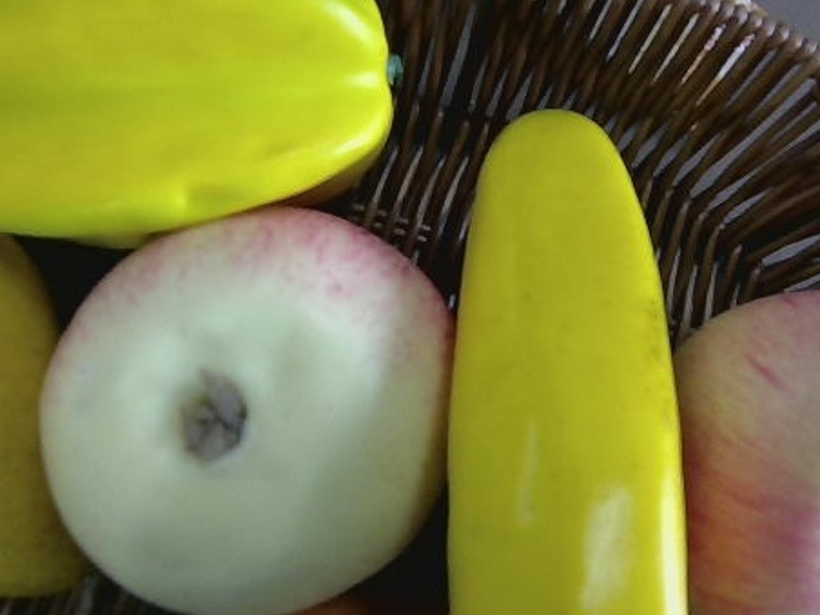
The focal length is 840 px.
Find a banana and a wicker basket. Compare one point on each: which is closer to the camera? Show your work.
Banana: at (565, 534), depth ~ 12.7 cm
Wicker basket: at (782, 176), depth ~ 20.7 cm
Comparison: 12.7 < 20.7
Closer: banana
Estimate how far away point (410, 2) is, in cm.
19.1
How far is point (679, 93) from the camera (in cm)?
19.9
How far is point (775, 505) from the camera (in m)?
0.147
